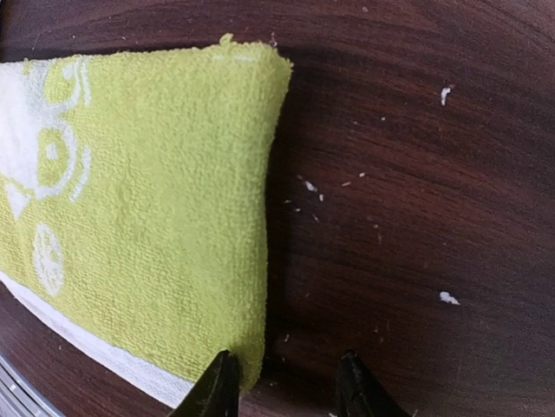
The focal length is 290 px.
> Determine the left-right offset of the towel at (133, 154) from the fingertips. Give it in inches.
Left 2.1 in.
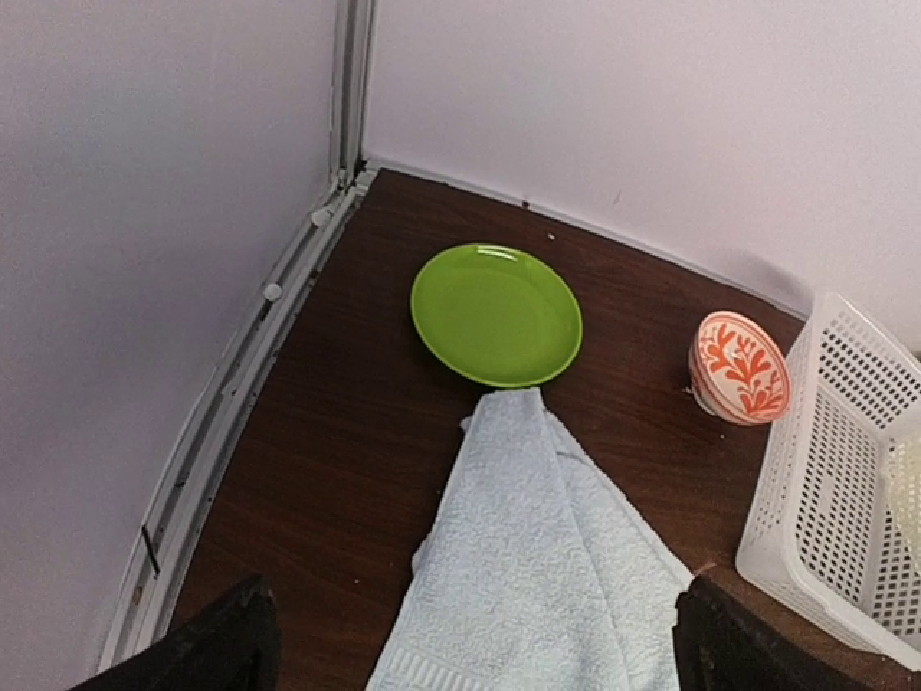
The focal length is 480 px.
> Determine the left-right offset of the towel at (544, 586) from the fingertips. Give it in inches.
Right 1.7 in.
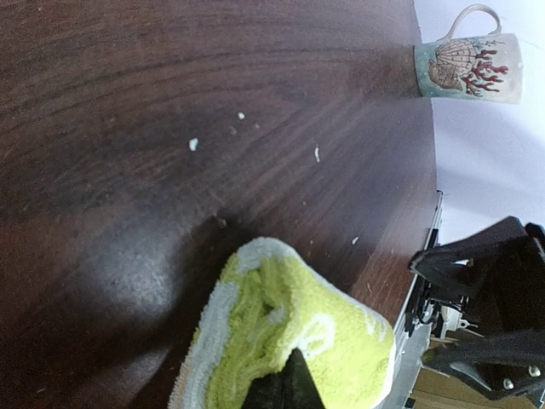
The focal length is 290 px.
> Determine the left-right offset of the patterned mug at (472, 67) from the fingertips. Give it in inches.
Right 8.7 in.
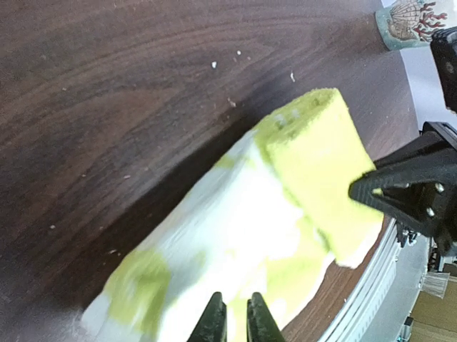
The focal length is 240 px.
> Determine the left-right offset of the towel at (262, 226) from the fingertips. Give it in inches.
Right 0.5 in.
